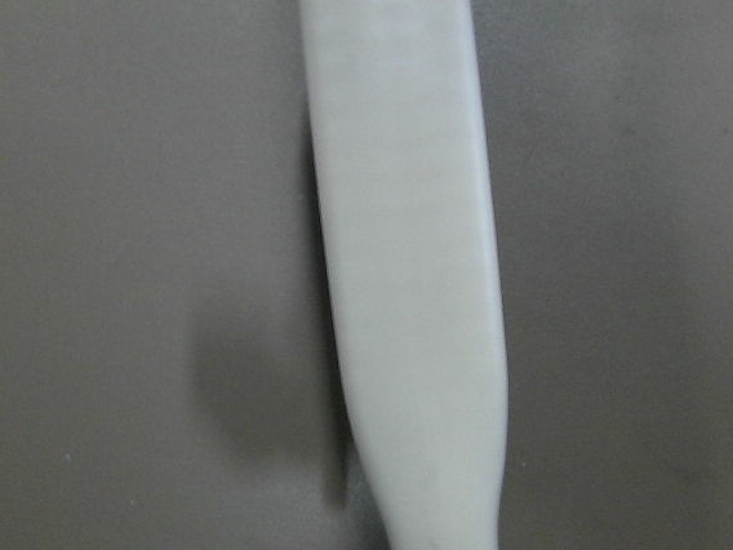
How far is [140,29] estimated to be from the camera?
7.48 inches

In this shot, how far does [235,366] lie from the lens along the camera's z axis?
7.53 inches

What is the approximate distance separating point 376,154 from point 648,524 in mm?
146

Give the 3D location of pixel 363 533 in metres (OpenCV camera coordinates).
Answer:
(-0.001, 0.082, 0.191)

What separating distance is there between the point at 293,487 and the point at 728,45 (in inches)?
7.73

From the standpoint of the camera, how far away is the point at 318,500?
191 mm

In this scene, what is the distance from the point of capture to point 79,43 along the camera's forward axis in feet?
0.63

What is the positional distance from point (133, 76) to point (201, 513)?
14.1cm

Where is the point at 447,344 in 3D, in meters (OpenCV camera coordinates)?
(0.018, 0.015, 0.131)

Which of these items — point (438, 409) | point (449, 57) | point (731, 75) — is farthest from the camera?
point (731, 75)

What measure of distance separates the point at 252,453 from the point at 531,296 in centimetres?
10.2

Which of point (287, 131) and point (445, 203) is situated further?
point (287, 131)

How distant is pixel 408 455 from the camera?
0.419ft

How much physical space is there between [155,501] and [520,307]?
0.13 meters

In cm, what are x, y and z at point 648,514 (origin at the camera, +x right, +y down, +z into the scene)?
(9.0, 7.6, 18.9)

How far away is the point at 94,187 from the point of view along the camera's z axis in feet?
0.63

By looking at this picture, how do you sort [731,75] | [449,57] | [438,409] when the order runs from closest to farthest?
[438,409] → [449,57] → [731,75]

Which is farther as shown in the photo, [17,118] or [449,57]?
[17,118]

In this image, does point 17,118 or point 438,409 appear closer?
point 438,409

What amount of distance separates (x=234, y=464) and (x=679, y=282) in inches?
6.02

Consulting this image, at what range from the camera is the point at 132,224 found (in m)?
0.19

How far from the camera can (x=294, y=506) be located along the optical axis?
192 mm

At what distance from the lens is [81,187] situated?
0.19 meters
